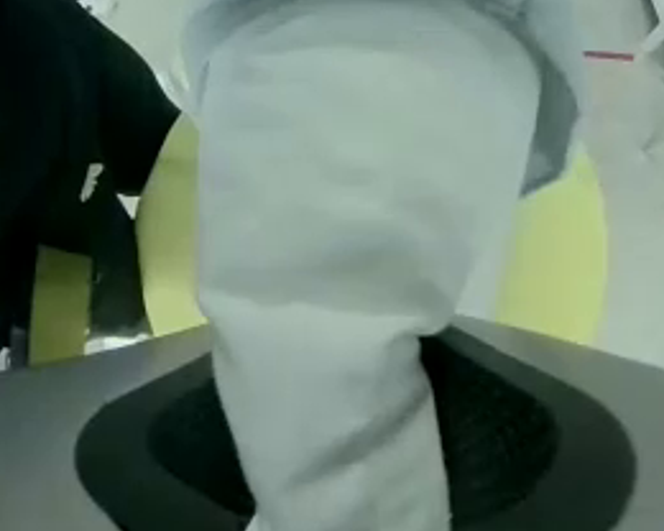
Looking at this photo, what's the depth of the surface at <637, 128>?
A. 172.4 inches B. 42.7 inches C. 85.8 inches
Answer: B. 42.7 inches
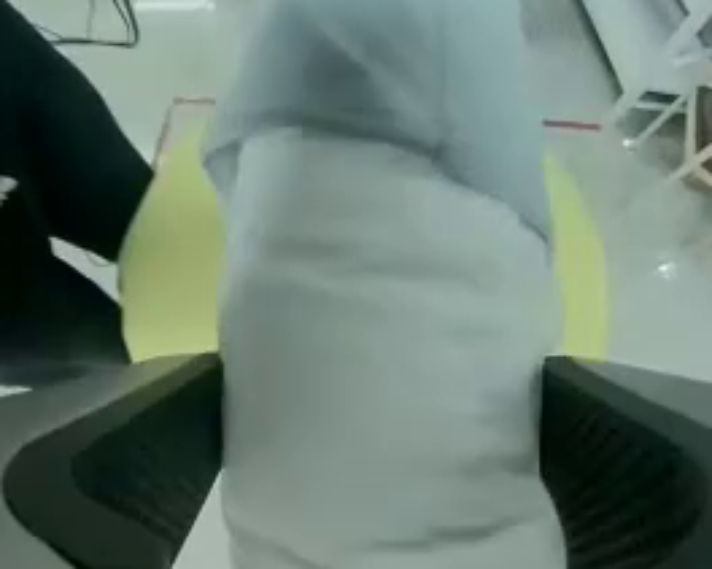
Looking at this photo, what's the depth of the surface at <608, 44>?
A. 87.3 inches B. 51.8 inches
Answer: B. 51.8 inches
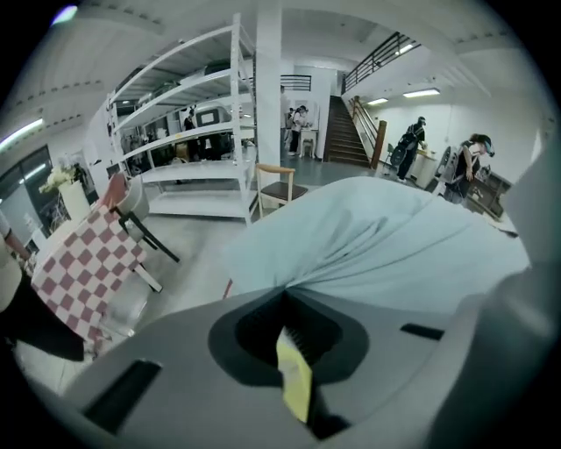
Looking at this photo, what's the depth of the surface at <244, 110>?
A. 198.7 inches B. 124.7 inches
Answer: A. 198.7 inches
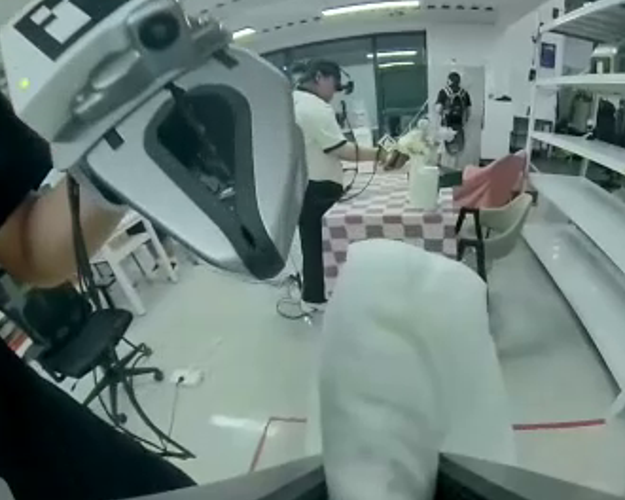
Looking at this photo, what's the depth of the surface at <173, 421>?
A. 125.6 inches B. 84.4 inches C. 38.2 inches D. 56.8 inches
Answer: D. 56.8 inches
